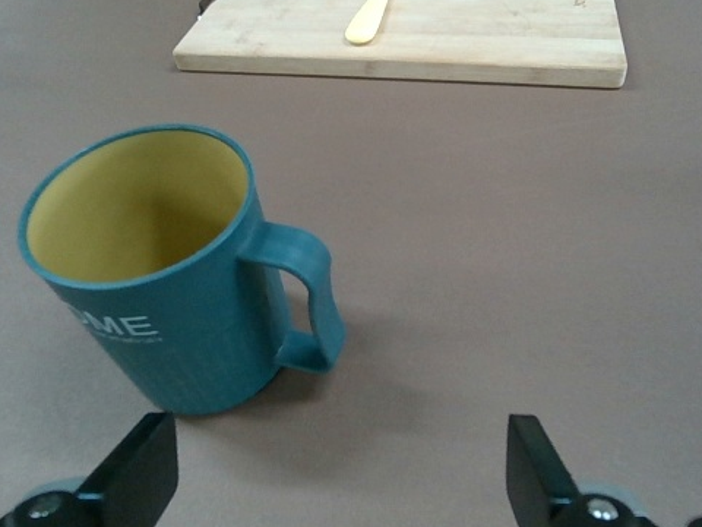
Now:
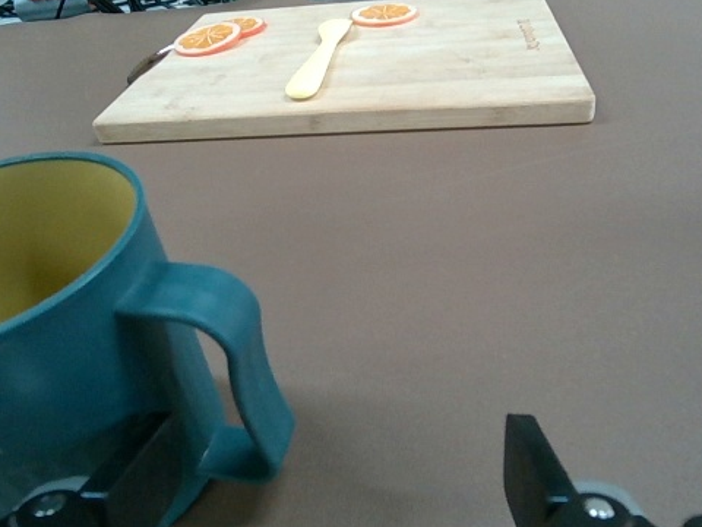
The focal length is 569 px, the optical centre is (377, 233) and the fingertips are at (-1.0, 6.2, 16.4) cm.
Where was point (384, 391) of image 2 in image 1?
[412, 315]
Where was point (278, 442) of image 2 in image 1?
[335, 347]
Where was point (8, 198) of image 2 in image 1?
[143, 156]
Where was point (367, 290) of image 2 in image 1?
[405, 231]
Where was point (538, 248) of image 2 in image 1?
[552, 207]
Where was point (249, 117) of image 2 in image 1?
[311, 58]
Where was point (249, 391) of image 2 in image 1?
[319, 313]
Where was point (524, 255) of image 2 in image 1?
[539, 213]
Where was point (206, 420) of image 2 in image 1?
[282, 326]
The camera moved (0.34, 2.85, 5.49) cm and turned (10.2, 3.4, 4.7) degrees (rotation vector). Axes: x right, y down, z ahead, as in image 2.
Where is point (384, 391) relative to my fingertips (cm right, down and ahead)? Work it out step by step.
Same point in image 1: (412, 315)
Lens distortion: small
Without the rotation = (412, 315) rotated by (-10.2, -3.4, -4.7) degrees = (390, 420)
Disparity in y = 420 - 391 = 29 px
Pixels from centre = 420 - 233 = 187 px
Depth = (focal length * move down - pixels from centre * move ahead) / disparity = (569 * 2.85 - 187 * 5.49) / 29 = (1621.65 - 1026.63) / 29 = 595.02 / 29 = 20.5 cm
Right of the camera = (x - centre x) * depth / focal length = (384 - 377) * 20.5 / 569 = 0.3 cm
Down from the camera = (y - centre y) * depth / focal length = (391 - 233) * 20.5 / 569 = 5.7 cm
From the fingertips = (right, down, depth) - fingertips = (0.3, 5.7, 20.5) - (-1.0, 6.2, 16.4) = (1.3, -0.5, 4.1) cm
Would the fingertips close on that exact spot? no
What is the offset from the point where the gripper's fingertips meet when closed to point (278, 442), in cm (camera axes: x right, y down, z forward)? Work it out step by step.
Same point in image 1: (335, 347)
Lens distortion: small
Without the rotation = (335, 347) rotated by (-10.2, -3.4, -4.7) degrees = (312, 463)
Disparity in x = 312 - 278 = 34 px
Pixels from centre = 312 - 377 = -65 px
Depth = (focal length * move right - pixels from centre * move ahead) / disparity = (569 * 0.34 - (-65) * 5.49) / 34 = (193.46 - (-356.85)) / 34 = 550.31 / 34 = 16.2 cm
Right of the camera = (x - centre x) * depth / focal length = (278 - 377) * 16.2 / 569 = -2.8 cm
Down from the camera = (y - centre y) * depth / focal length = (442 - 233) * 16.2 / 569 = 6.0 cm
From the fingertips = (right, down, depth) - fingertips = (-2.8, 6.0, 16.2) - (-1.0, 6.2, 16.4) = (-1.8, -0.2, -0.2) cm
Would the fingertips close on that exact spot? yes
